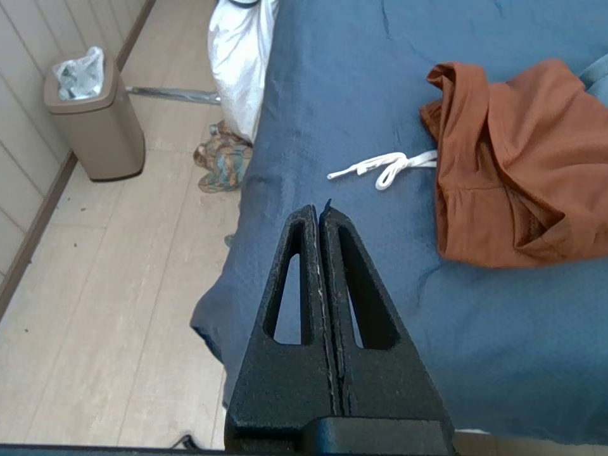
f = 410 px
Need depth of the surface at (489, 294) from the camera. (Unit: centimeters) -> 46.9
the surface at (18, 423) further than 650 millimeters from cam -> yep
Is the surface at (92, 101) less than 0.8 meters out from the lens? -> nope
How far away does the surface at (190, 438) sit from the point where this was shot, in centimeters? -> 90.0
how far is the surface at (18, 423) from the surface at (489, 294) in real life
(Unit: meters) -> 1.045
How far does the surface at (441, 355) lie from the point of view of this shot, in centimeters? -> 45.9
